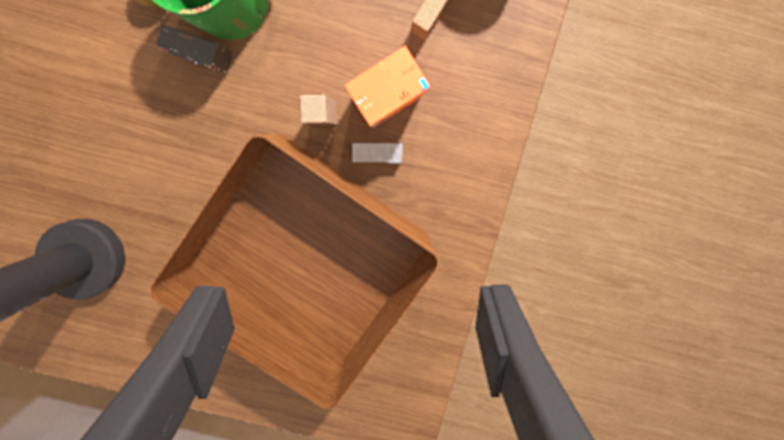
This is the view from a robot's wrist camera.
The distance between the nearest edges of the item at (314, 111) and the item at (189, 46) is 0.100 m.
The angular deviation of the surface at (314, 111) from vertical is 90°.
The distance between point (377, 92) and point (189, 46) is 0.201 m.
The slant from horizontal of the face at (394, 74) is 0°.
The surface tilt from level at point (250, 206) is 0°.
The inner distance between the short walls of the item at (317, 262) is 0.211 m.
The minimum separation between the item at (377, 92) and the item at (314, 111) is 0.020 m.
